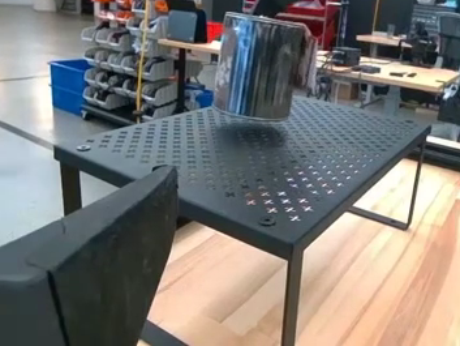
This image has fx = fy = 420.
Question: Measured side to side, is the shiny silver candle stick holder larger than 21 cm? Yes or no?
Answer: No

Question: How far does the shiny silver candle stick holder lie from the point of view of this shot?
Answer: Approx. 38.5 cm

